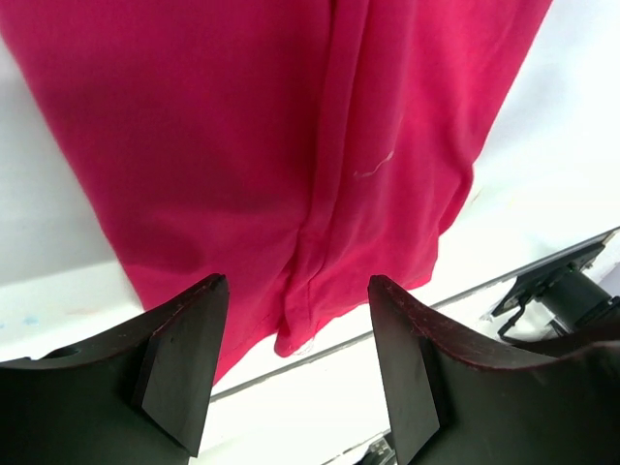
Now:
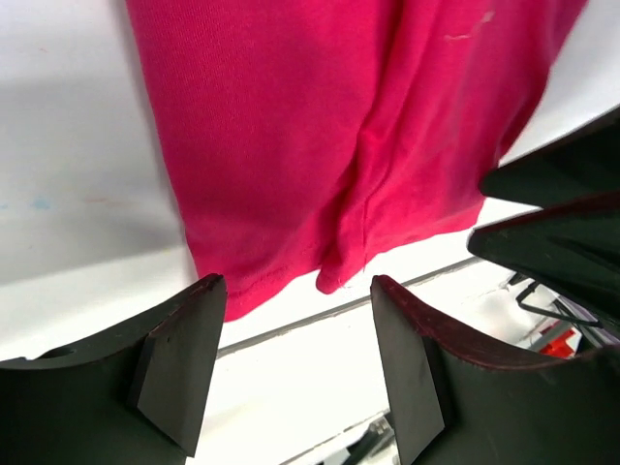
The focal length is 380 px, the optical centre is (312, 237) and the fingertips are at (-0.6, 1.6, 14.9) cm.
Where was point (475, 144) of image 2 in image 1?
[411, 230]
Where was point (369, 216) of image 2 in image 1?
[312, 295]
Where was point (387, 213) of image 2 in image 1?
[331, 290]
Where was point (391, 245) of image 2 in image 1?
[338, 314]
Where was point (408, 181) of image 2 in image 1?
[348, 264]
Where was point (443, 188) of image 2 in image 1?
[383, 266]
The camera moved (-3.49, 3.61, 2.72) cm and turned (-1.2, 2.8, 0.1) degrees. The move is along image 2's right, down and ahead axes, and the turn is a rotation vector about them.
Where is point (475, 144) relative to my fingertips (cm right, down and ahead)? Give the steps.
Same point in image 1: (411, 230)
Lens distortion: small
Without the rotation = (411, 230) rotated by (1.2, -2.8, -0.1) degrees = (391, 222)
Parallax in x = 391 - 475 = -84 px
Pixels from centre = 391 - 312 = 79 px
Depth = (focal length * move right - pixels from centre * move ahead) / parallax = (380 * (-3.49) - 79 * 2.72) / (-84) = (-1326.2 - 214.88) / (-84) = -1541.08 / (-84) = 18.3 cm
Right of the camera = (x - centre x) * depth / focal length = (475 - 312) * 18.3 / 380 = 7.8 cm
Down from the camera = (y - centre y) * depth / focal length = (144 - 237) * 18.3 / 380 = -4.5 cm
Offset = (right, down, depth) - fingertips = (7.8, -4.5, 18.3) - (-0.6, 1.6, 14.9) = (8.4, -6.1, 3.4) cm
Would the fingertips close on that exact spot? no
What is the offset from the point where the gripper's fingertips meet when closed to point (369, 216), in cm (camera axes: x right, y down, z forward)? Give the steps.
Same point in image 1: (312, 295)
Lens distortion: small
Without the rotation = (312, 295) rotated by (1.2, -2.8, -0.1) degrees = (294, 287)
Parallax in x = 294 - 369 = -75 px
Pixels from centre = 294 - 312 = -18 px
Depth = (focal length * move right - pixels from centre * move ahead) / parallax = (380 * (-3.49) - (-18) * 2.72) / (-75) = (-1326.2 - (-48.96)) / (-75) = -1277.24 / (-75) = 17.0 cm
Right of the camera = (x - centre x) * depth / focal length = (369 - 312) * 17.0 / 380 = 2.5 cm
Down from the camera = (y - centre y) * depth / focal length = (216 - 237) * 17.0 / 380 = -0.9 cm
Offset = (right, down, depth) - fingertips = (2.5, -0.9, 17.0) - (-0.6, 1.6, 14.9) = (3.1, -2.5, 2.1) cm
Would the fingertips close on that exact spot? no
